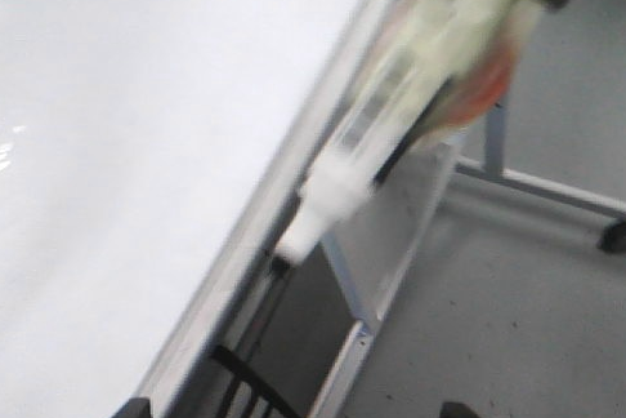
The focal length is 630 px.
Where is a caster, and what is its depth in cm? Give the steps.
Pixel: (622, 235)
Edges: (622, 222), (622, 254)
Size in the image = 254 - 222 = 32 px
Physical size ≈ 5.7 cm
Depth = focal length * physical size / size in the image = 630 * 5.7 / 32 = 112.2 cm
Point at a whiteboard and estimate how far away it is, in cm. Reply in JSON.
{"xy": [37, 238], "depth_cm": 28.6}
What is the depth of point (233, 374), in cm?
45.8
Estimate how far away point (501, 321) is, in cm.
114.1
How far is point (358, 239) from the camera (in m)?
0.605
